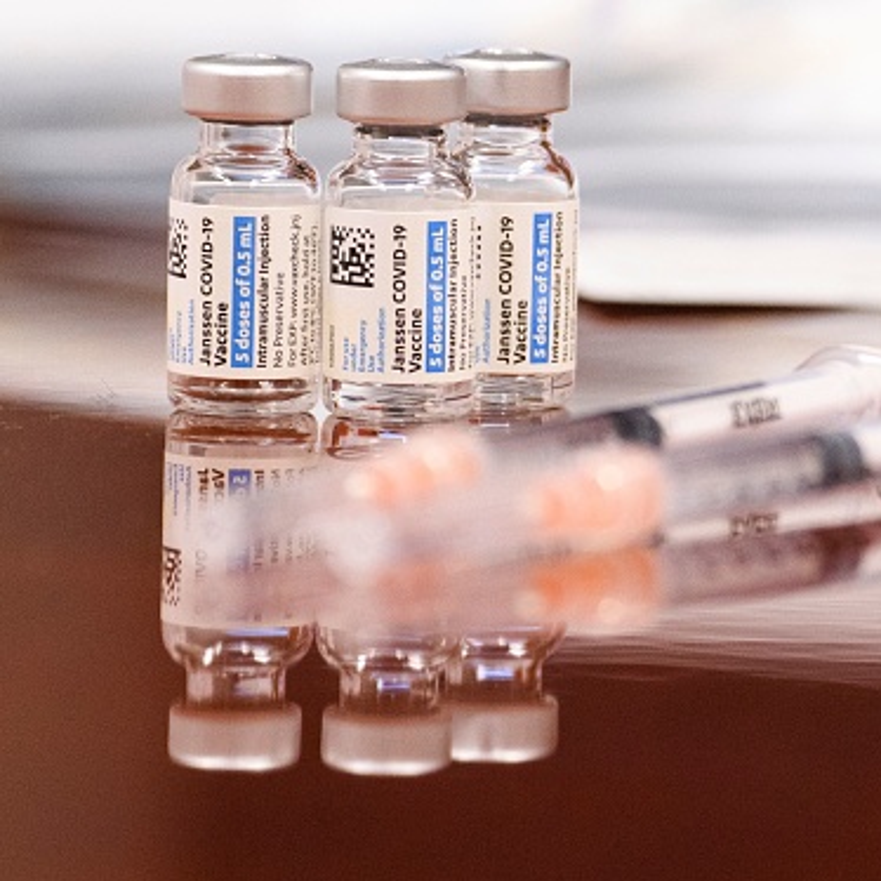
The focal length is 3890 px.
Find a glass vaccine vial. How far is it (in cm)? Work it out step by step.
Pixel: (399, 248)
Edges: (399, 60), (399, 418)
Span in the image = 418 - 60 = 358 px
Actual span ≈ 4.1 cm
Depth = focal length * actual span / span in the image = 3890 * 4.1 / 358 = 44.6 cm
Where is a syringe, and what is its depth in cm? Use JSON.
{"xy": [745, 472], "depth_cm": 41.8}
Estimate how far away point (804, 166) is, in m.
0.594
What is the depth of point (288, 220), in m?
0.449
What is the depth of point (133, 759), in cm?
34.6
